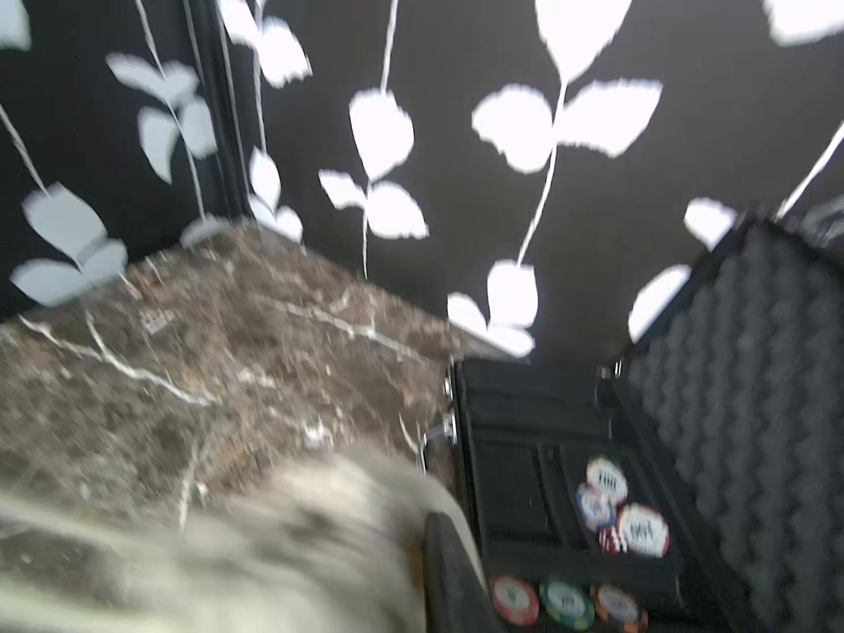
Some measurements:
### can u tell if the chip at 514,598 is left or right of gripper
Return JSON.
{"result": "right"}

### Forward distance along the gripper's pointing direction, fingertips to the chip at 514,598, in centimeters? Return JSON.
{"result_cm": 9.6}

